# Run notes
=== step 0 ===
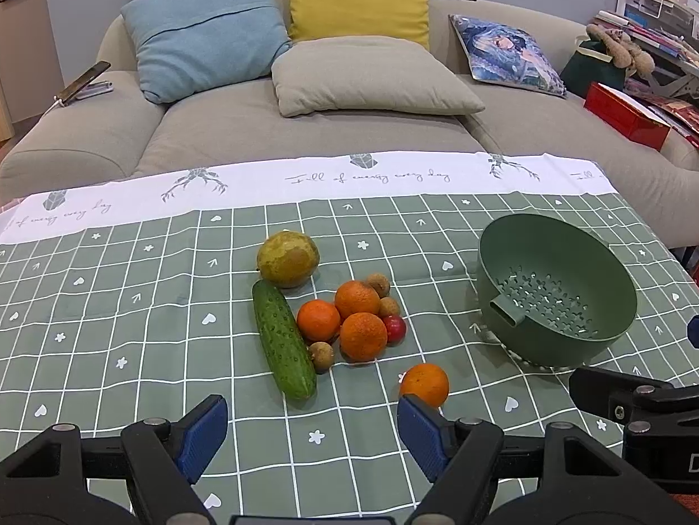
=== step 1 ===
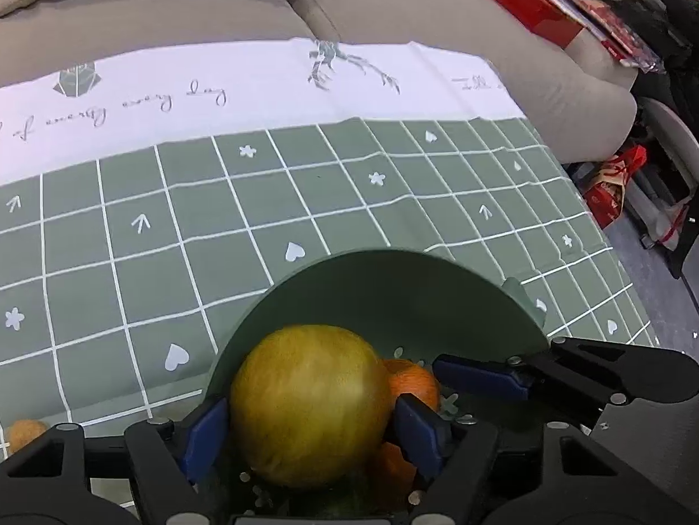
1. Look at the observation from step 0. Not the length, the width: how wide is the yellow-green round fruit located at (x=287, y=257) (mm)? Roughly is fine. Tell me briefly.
62 millimeters or so.
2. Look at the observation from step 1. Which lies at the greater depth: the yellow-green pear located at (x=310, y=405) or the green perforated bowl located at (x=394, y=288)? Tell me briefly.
Farther: the green perforated bowl
